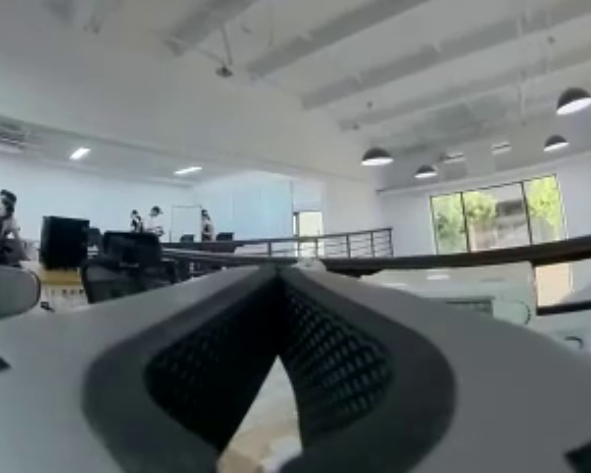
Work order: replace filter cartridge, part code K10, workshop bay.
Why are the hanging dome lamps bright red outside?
They aren't red; they're dark.
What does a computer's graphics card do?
It processes and renders the images shown on the display.
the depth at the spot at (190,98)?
Depth: 3.96 m.
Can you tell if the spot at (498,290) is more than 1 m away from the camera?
no
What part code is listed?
K10
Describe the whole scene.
A bright, white-walled indoor space with a high beamed ceiling is seen past dark gripper fingers with a mesh-like texture. A few people and office chairs are in the background on the left, near a dark railing. On the right, dome-shaped lamps hang near a large window with greenery outside.
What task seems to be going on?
Unclear; no object is visibly being handled
